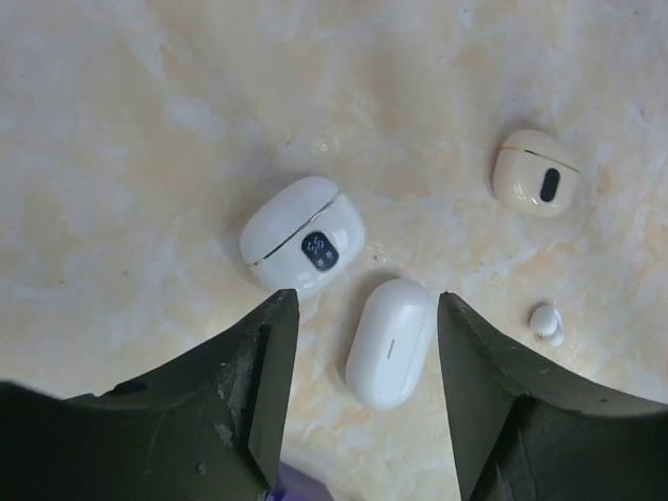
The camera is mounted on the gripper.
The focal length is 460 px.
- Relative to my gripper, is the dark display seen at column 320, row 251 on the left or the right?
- left
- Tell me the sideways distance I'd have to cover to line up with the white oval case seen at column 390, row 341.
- right: 13mm
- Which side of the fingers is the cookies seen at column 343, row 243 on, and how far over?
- no cookies in this image
